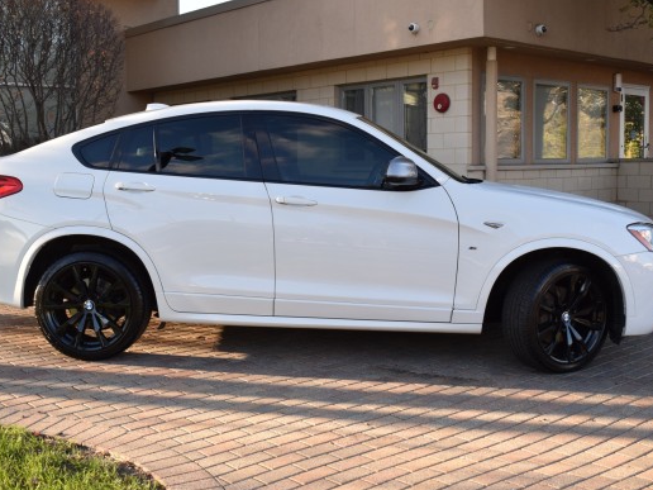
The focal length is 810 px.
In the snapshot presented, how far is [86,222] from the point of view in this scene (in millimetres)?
5889

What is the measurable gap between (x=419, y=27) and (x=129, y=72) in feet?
25.4

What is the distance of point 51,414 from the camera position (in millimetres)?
4770

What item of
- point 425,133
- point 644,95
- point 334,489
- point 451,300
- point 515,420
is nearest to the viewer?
point 334,489

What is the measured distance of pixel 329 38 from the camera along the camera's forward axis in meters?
12.9

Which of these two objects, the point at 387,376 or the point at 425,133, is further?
the point at 425,133

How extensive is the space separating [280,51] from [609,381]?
952cm

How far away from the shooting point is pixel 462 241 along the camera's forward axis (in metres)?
5.73

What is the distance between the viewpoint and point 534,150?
43.3 feet

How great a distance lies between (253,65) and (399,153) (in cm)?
897

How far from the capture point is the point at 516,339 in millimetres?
5768

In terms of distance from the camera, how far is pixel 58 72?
12274 millimetres

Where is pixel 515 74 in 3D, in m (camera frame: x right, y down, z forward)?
(2.94, -2.65, 12.63)

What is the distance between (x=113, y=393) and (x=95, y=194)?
1522mm

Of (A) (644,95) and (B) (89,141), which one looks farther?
(A) (644,95)

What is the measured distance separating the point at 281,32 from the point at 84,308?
877 cm

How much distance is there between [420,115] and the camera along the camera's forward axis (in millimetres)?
12745

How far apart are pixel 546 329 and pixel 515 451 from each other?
1.65m

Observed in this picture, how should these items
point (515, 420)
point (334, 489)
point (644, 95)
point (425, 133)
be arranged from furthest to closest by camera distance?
point (644, 95) → point (425, 133) → point (515, 420) → point (334, 489)

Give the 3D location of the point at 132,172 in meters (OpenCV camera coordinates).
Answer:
(-1.44, -0.54, 5.98)

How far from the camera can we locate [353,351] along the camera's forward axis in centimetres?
652

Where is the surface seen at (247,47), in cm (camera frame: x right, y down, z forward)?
(-141, -352, 1439)

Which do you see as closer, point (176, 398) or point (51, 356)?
point (176, 398)
